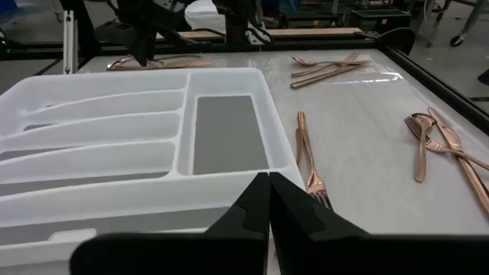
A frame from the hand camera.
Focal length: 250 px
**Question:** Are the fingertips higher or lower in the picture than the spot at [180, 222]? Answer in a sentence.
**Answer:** In the picture, the fingertips appear higher than the spot at [180, 222].

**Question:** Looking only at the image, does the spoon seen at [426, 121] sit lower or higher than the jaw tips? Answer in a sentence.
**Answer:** The spoon seen at [426, 121] is higher in the image.

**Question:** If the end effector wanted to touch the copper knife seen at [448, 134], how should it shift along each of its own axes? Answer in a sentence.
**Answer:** The TCP reaches the copper knife seen at [448, 134] after a tool-frame translation of 11.4 in right, 2.5 in down and 9.7 in forward.

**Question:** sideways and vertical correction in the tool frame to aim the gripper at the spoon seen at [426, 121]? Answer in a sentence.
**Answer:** The alignment correction needed for the spoon seen at [426, 121] in the gripper's own frame is 10.4 in right and 2.0 in down.

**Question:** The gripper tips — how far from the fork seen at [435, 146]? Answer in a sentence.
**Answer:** The separation between the fingertips and the fork seen at [435, 146] measures 13.5 in.

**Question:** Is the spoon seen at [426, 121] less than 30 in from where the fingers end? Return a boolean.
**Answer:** True

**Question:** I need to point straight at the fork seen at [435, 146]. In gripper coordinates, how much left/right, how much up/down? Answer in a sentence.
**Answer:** In gripper coordinates, pointing the fingers straight at the fork seen at [435, 146] calls for a shift of 10.0 in right and 2.9 in down.

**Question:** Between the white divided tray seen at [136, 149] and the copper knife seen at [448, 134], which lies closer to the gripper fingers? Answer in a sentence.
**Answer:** Of the white divided tray and the copper knife seen at [448, 134], the manipulator's fingertips sit nearer to the white divided tray.

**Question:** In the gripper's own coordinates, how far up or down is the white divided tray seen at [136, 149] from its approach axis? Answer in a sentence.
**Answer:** The up/down offset of the white divided tray seen at [136, 149] from the tool axis, in the tool frame, is 2.2 in down.

